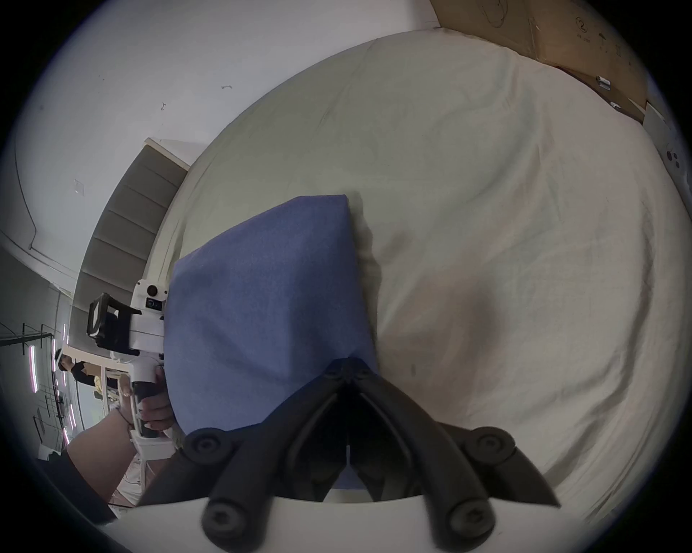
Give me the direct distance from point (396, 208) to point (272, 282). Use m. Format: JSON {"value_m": 0.095}
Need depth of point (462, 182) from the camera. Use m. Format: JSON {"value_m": 0.110}
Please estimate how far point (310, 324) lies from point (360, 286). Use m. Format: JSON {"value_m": 0.037}
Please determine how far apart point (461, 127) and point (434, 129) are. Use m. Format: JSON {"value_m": 0.024}
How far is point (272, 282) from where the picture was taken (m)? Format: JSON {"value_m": 0.130}
